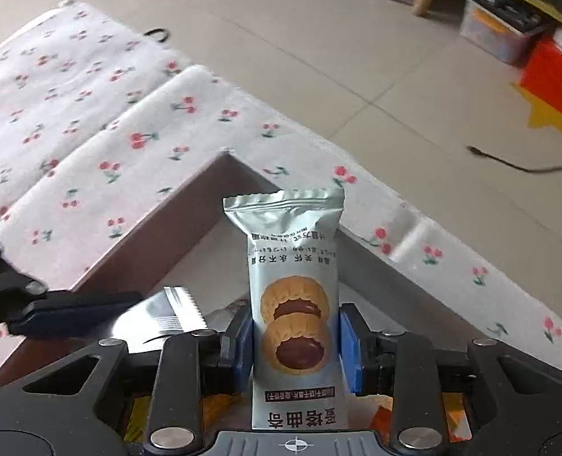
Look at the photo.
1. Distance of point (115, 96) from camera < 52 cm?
yes
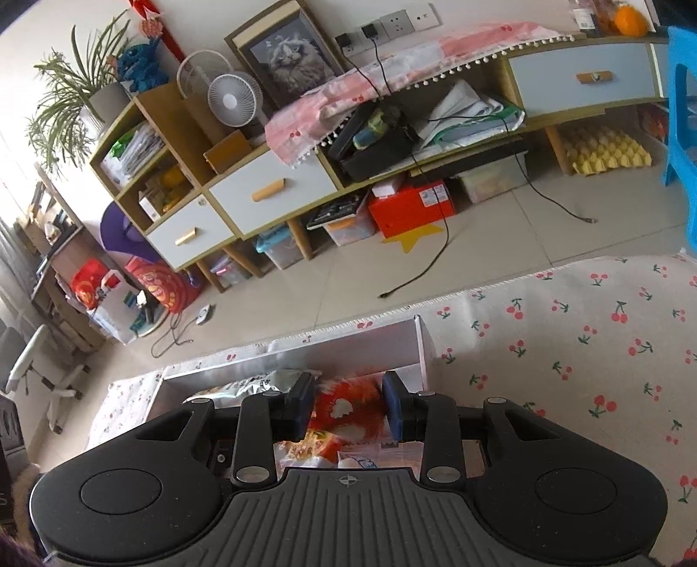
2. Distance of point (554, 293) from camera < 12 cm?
no
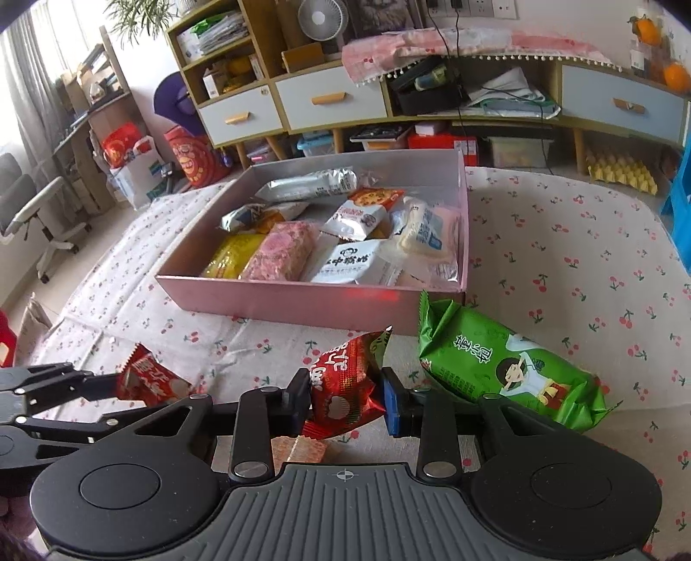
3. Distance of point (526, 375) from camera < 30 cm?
yes
